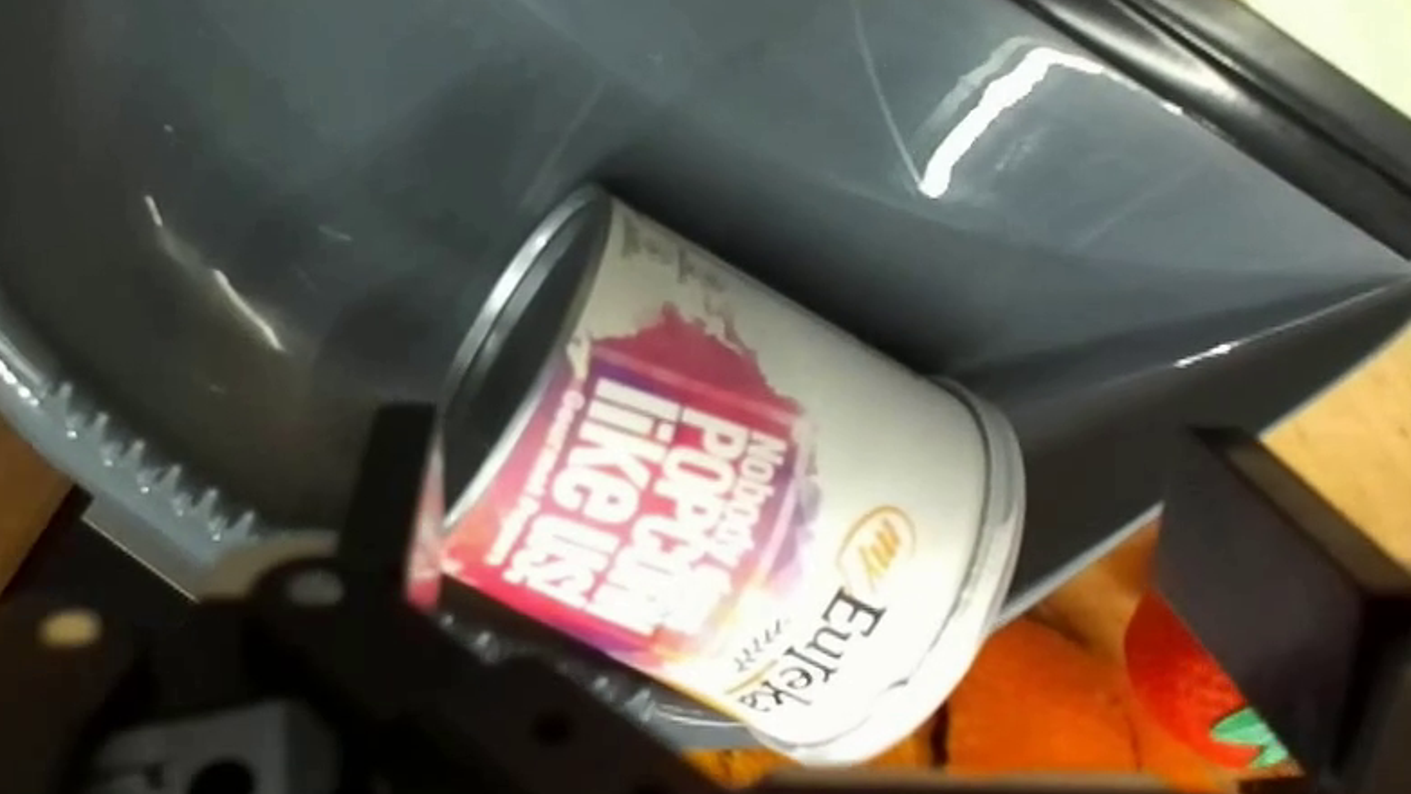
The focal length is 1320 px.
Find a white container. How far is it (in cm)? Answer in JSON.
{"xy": [738, 498], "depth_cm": 21.9}
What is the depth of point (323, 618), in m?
0.11
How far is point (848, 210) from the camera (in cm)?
24.7
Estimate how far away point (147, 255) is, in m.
0.29
